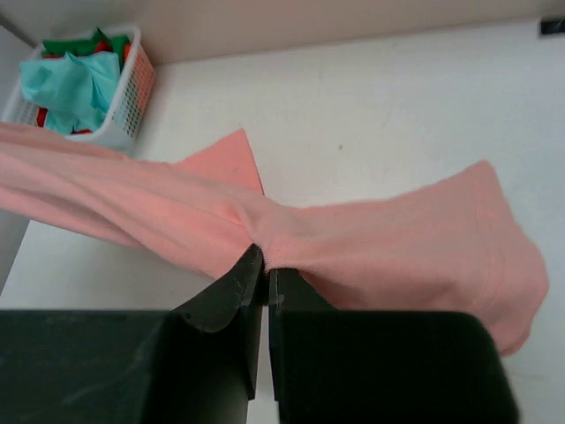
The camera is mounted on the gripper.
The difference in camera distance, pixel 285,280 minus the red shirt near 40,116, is -62.3 cm.
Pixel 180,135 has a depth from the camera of 71.9 cm.
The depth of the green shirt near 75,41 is 69.7 cm.
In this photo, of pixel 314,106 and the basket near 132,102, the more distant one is the basket near 132,102.
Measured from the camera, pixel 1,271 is 76.6 cm away.
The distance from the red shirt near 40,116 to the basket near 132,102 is 19.9 cm.
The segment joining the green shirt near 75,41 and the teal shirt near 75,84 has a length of 9.8 cm.
